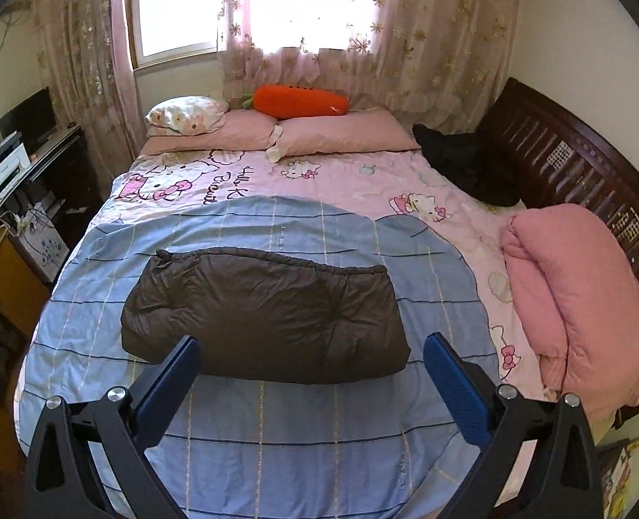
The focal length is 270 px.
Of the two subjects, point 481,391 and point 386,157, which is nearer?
point 481,391

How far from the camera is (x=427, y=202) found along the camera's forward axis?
89.9 centimetres

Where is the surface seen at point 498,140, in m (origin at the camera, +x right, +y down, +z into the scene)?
(1.027, -0.677, 1.160)

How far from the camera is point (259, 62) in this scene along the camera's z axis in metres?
1.033

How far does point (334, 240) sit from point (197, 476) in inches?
26.72

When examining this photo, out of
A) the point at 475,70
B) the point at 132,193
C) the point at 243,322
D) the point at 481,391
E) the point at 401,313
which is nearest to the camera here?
the point at 481,391

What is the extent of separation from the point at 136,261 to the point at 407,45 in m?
1.493

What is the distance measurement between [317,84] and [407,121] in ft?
1.728

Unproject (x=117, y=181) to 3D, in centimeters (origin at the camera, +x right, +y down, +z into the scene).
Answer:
(-89.9, -35.1, 90.7)

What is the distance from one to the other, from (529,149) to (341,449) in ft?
4.877

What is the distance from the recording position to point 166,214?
76.7cm

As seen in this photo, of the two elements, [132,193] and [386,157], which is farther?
[386,157]

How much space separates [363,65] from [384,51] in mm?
140

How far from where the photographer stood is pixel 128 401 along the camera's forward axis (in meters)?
0.058

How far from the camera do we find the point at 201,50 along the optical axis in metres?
0.978

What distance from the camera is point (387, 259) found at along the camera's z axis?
716 mm

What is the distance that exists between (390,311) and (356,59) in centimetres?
123.3

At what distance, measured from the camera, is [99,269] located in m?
0.610

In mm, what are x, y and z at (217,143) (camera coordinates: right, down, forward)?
(-446, -513, 1038)

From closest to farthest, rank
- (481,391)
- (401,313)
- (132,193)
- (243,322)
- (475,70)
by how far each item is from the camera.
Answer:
(481,391) < (243,322) < (401,313) < (132,193) < (475,70)

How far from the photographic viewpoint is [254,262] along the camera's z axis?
0.502m

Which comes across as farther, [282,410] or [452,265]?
[452,265]

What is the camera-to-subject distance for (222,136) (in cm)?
103.3
